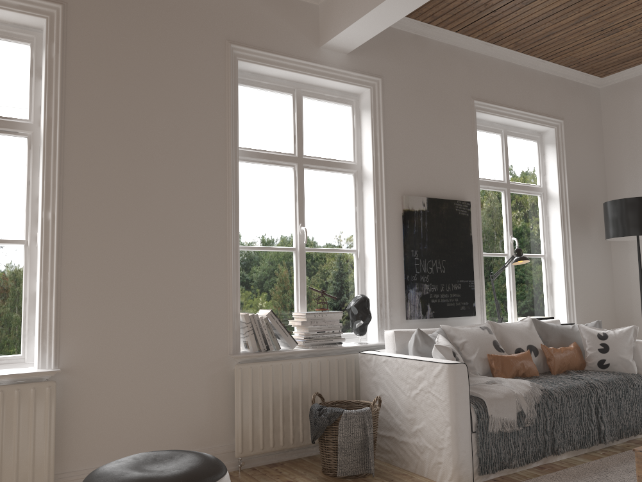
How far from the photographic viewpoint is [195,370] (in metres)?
3.27

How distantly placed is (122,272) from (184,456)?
51.7 inches

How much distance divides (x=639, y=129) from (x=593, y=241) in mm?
1138

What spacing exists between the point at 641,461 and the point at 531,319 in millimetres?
1774

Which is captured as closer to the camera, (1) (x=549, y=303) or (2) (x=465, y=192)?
(2) (x=465, y=192)

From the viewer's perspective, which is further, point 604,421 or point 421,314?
point 421,314

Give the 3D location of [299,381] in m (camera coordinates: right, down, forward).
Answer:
(-0.13, 0.87, 3.54)

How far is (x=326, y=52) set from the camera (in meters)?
3.97

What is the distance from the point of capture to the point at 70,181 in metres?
3.01

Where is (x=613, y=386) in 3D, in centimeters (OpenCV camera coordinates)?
(190, 94, 370)

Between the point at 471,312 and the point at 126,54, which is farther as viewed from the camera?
the point at 471,312

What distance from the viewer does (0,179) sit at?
3.02 metres

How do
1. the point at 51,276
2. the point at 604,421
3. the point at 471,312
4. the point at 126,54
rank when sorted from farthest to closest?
the point at 471,312 → the point at 604,421 → the point at 126,54 → the point at 51,276

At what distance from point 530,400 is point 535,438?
22cm

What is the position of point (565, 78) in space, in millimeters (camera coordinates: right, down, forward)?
(2353, -1558, 5454)

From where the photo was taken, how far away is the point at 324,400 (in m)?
3.45

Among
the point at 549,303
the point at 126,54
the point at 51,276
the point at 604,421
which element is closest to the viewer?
the point at 51,276

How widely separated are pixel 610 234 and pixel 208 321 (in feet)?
11.5

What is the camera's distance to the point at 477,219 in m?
4.62

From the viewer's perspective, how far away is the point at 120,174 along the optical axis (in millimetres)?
3151

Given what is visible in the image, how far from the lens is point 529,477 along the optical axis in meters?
3.09

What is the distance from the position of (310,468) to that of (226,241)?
1.43 metres

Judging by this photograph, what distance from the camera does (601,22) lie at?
14.6 ft
